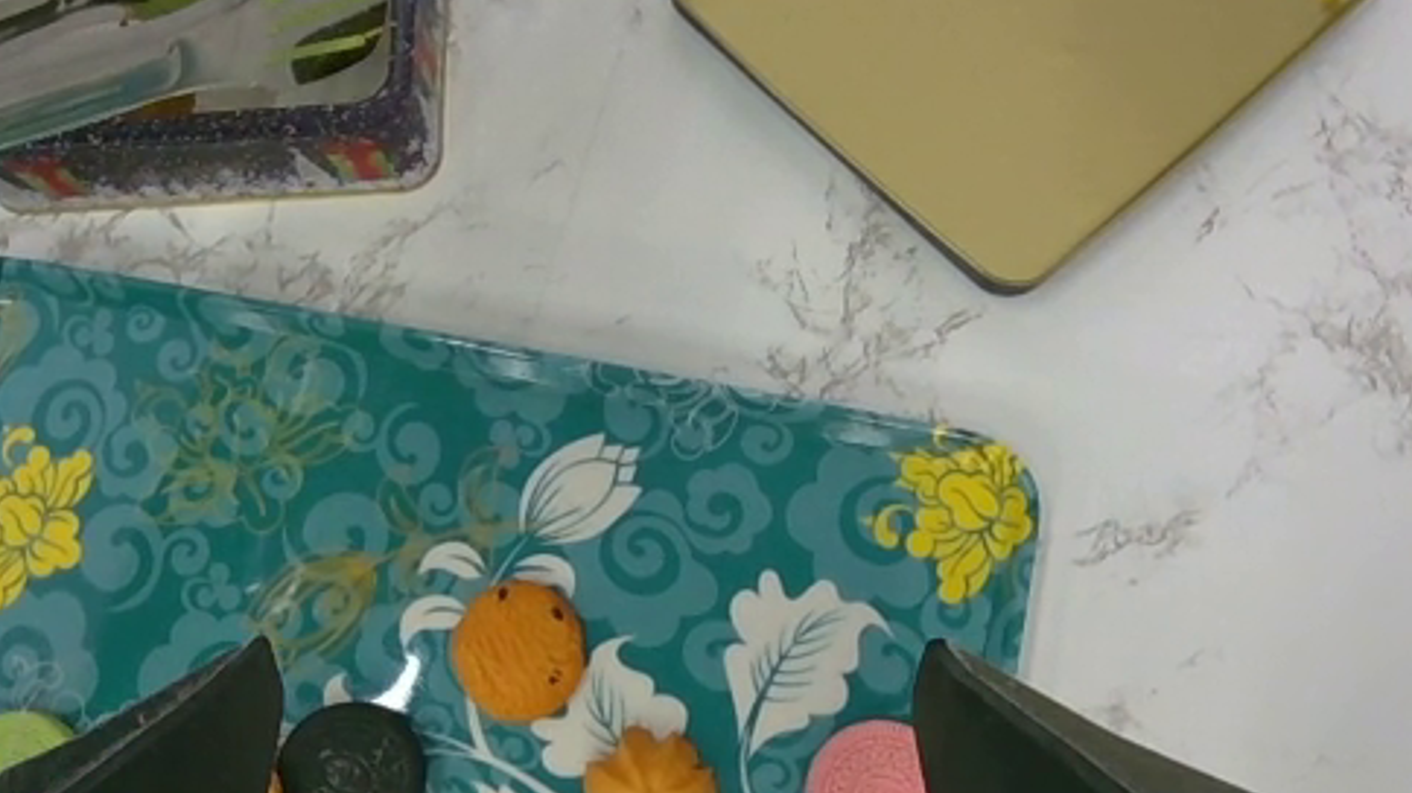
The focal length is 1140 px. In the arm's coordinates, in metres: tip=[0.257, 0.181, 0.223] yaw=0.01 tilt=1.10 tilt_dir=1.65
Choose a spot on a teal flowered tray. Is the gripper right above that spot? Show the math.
Teal flowered tray: at (115, 441)
Spot straight below the gripper: (681, 737)
Gap right in the image ~ -0.191 m
Gap up in the image ~ 0.101 m
Image right, in the arm's axes = (cos(yaw), sin(yaw)) = (cos(0.01), sin(0.01)) = (1.000, 0.010)
Image up, in the arm's axes = (-sin(yaw), cos(yaw)) = (-0.010, 1.000)
Move = gap right * image right + gap up * image up = -0.191 * (1.000, 0.010) + 0.101 * (-0.010, 1.000) = (-0.192, 0.099) m
Goal = tip + move = (0.257, 0.181) + (-0.192, 0.099) = (0.065, 0.280) m
Distance to move = sqrt((-0.192)**2 + 0.099**2) = 0.216 m
Lined up (within 0.02 m)? 0.216 >= 0.02, so no
